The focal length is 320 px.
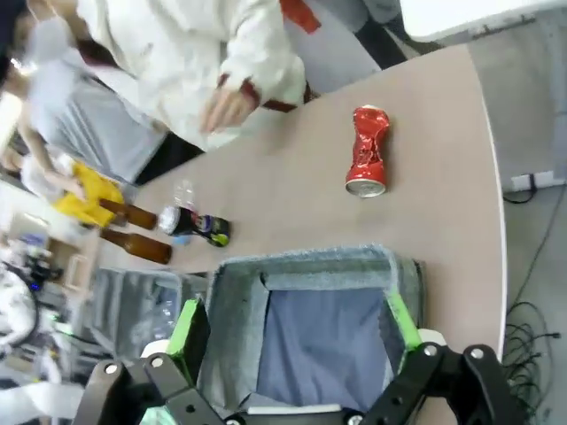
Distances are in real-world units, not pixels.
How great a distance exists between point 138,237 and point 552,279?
1.182 m

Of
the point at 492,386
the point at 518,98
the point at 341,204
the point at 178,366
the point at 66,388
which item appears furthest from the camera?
the point at 518,98

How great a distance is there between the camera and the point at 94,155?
103.6 cm

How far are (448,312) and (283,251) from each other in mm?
273

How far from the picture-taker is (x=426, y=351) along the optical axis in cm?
9.1

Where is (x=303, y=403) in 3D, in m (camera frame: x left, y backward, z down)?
(-0.025, -0.369, 0.237)

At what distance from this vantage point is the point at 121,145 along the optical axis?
105.2 cm

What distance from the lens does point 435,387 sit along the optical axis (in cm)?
8.9

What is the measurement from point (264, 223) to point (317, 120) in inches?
8.11

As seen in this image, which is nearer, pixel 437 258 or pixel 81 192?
pixel 437 258

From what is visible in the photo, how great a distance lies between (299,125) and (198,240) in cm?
33.4

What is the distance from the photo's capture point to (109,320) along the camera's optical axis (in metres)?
0.907

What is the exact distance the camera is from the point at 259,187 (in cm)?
60.9

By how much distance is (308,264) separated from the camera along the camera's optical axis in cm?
39.1

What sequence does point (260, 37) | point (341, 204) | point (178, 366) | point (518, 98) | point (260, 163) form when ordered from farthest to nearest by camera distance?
1. point (518, 98)
2. point (260, 163)
3. point (260, 37)
4. point (341, 204)
5. point (178, 366)

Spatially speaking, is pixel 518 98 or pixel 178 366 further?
pixel 518 98

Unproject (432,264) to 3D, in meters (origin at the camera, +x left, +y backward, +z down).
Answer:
(-0.165, -0.329, 0.050)

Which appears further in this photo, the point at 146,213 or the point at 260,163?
the point at 146,213

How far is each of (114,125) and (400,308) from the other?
1.160m

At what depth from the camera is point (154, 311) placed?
0.688 m

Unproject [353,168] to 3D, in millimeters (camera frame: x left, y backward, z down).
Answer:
(-88, -401, -65)

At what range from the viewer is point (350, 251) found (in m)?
0.312

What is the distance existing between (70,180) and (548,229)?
1702 mm
